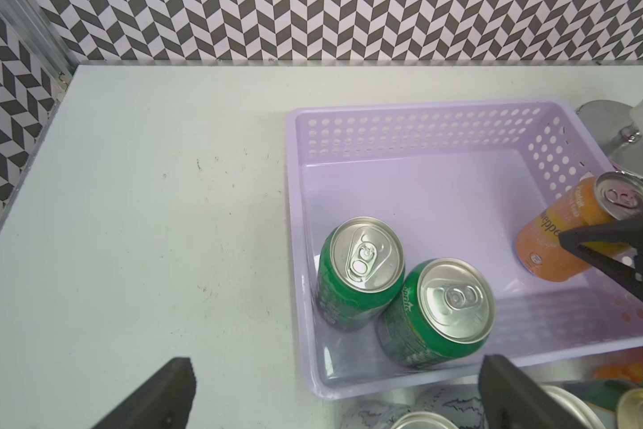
**Question:** Which vertical line of a 3x3 composition grid lies farther from the lilac basket @ (452,169): right or left? Answer in JSON.
**Answer:** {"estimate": "left"}

**Question:** Which side should I shove the lilac basket @ (452,169) from, left or right, so it slides out of the frame across the closer side edge? Answer in JSON.
**Answer:** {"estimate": "left"}

